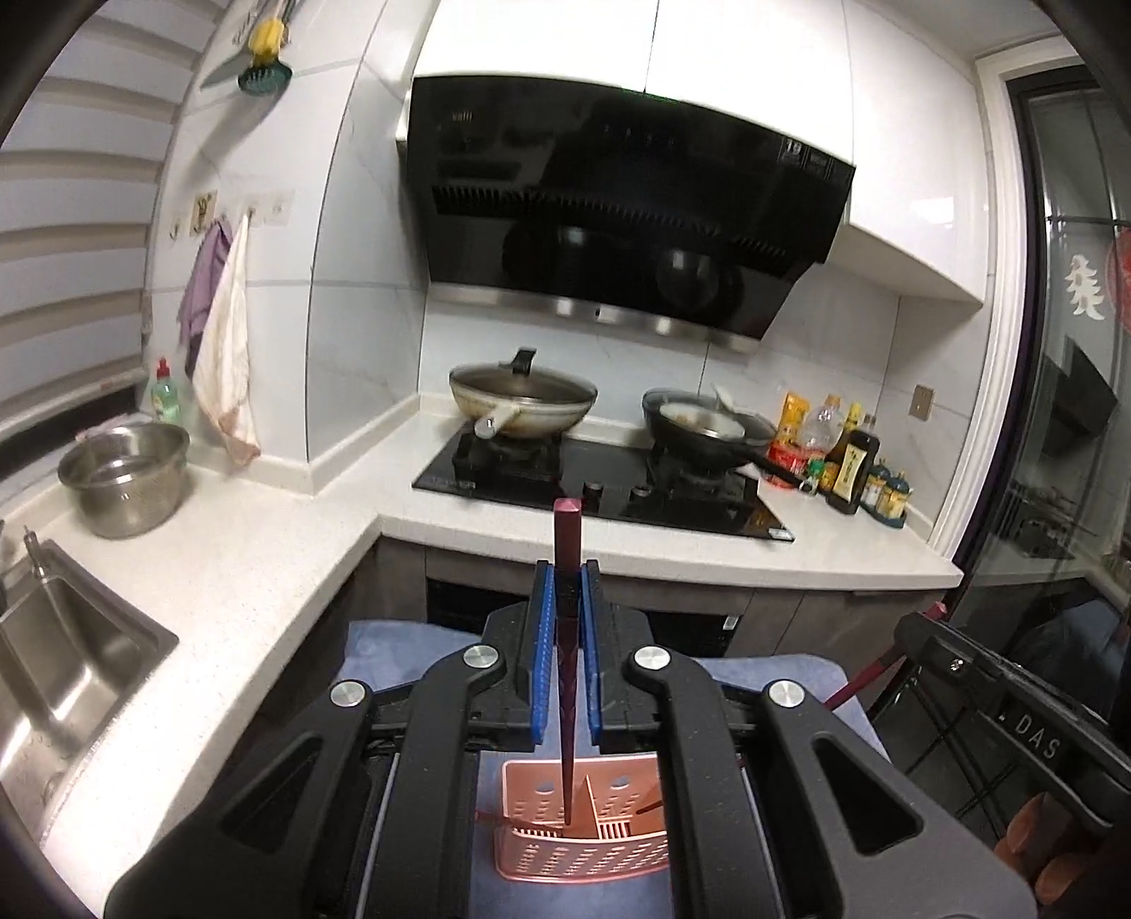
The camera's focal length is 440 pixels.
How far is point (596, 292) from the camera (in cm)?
101.2
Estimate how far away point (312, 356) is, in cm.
60.4
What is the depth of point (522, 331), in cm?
113.9
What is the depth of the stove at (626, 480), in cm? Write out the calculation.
True span ≈ 71.6 cm
Edge pixels: (437, 455), (760, 499)
Span in pixels = √((760 − 437)² + (499 − 455)²) = 326 px
Depth = focal length × true span / span in pixels = 440 × 71.6 / 326 = 96.6 cm
